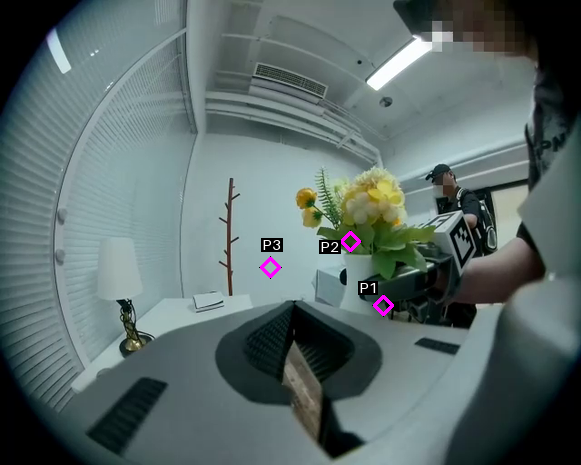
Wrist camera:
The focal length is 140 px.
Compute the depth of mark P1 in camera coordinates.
Approx. 0.14 metres.
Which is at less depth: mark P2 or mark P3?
Mark P2.
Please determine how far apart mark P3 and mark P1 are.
Approx. 1.33 metres.
